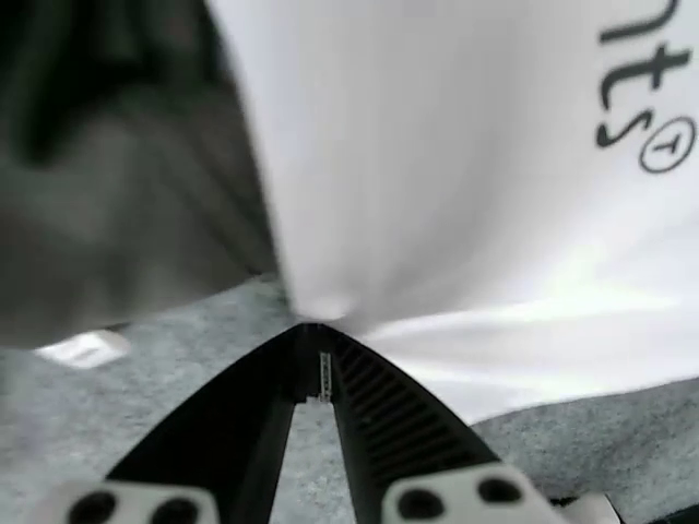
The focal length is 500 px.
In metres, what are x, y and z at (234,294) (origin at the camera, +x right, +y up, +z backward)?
(-0.024, -0.009, -0.118)

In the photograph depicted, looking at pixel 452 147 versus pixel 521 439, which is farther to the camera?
pixel 521 439

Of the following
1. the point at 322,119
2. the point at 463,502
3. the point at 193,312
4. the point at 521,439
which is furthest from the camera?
the point at 521,439

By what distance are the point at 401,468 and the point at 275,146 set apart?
62 mm

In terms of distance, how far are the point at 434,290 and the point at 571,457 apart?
127 mm

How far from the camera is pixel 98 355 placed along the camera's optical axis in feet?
0.40

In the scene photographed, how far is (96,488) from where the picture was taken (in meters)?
0.07

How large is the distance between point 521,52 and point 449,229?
4.1cm

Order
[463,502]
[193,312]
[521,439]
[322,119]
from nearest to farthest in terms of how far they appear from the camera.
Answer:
1. [463,502]
2. [322,119]
3. [193,312]
4. [521,439]

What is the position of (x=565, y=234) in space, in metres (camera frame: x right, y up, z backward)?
(0.057, 0.006, -0.125)

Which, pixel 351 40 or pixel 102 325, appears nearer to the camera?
pixel 351 40

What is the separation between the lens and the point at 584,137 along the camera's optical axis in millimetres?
107

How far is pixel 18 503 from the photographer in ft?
0.52

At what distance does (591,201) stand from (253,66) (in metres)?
0.08

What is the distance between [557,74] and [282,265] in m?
0.07

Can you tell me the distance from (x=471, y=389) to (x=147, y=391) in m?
0.09

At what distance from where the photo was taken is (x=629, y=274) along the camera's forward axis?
0.451ft

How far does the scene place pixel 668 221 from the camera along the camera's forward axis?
0.415 ft

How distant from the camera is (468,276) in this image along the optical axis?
0.422 ft

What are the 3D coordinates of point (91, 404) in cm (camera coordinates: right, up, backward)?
(-6.6, -3.9, -13.4)

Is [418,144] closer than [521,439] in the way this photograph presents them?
Yes

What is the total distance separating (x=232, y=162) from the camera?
0.301 ft

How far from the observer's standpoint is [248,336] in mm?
128
